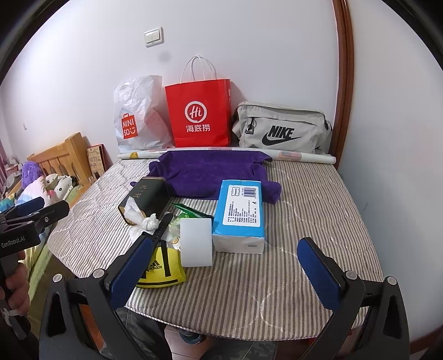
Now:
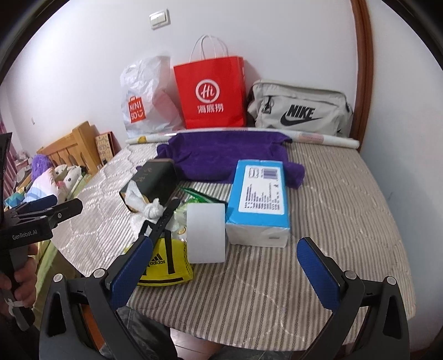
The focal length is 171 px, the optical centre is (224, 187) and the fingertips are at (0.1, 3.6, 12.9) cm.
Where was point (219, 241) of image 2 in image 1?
[208, 249]
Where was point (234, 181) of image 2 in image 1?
[219, 199]
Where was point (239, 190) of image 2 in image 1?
[223, 207]
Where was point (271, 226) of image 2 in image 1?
[249, 236]
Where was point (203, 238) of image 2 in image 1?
[194, 246]
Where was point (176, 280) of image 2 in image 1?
[172, 281]
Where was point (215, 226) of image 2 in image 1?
[204, 236]
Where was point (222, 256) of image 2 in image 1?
[210, 261]
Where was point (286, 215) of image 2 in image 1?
[262, 227]
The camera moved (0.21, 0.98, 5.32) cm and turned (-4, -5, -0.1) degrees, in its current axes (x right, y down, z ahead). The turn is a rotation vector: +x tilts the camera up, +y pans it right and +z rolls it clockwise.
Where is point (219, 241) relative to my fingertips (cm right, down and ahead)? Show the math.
Match in image 1: (208, 249)
Lens distortion: small
Corrected for the turn = (208, 249) rotated by (4, 5, 0.1) degrees = (223, 236)
Shift in y = 236 - 241 = -5 px, too small to triangulate
Depth ≈ 21.7 cm
Right of the camera ≈ -0.7 cm
Down from the camera ≈ 7.1 cm
From the fingertips = (right, down, depth) - fingertips = (-0.7, 7.1, 21.7) - (0.1, 3.6, 12.9) = (-0.8, 3.5, 8.8) cm
Would closing now pinch that exact spot? no
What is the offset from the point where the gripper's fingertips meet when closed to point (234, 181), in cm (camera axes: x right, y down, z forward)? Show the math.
Match in image 1: (219, 199)
Lens distortion: small
Corrected for the turn = (219, 199) rotated by (4, 5, 0.1) degrees = (234, 187)
Shift in y = 187 - 181 = 6 px, too small to triangulate
Depth ≈ 28.8 cm
Right of the camera = (x - centre x) * depth / focal length = (234 - 224) * 28.8 / 171 = 1.7 cm
Down from the camera = (y - centre y) * depth / focal length = (181 - 187) * 28.8 / 171 = -1.0 cm
From the fingertips = (right, down, depth) - fingertips = (1.7, -1.0, 28.8) - (0.1, 3.6, 12.9) = (1.6, -4.6, 15.9) cm
Would closing now pinch that exact spot? no
